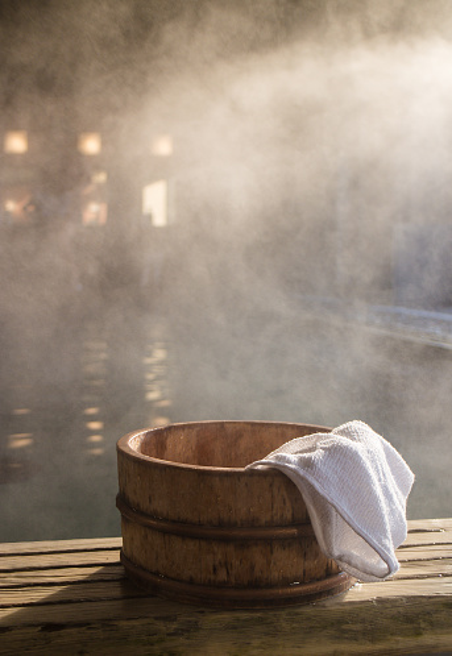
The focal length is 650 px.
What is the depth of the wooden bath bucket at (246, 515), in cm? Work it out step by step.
Endpoints: (128, 574), (346, 574)
Physical size ≈ 24.9 cm
Size in the image = 346 − 128 = 218 px
Depth = focal length × physical size ÷ size in the image = 650 × 24.9 ÷ 218 = 74.2 cm
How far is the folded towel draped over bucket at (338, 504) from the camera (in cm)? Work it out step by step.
Endpoints: (285, 443), (398, 569)
Physical size ≈ 19.1 cm
Size in the image = √((398 − 285)² + (569 − 443)²) = 169 px
Depth = focal length × physical size ÷ size in the image = 650 × 19.1 ÷ 169 = 73.5 cm
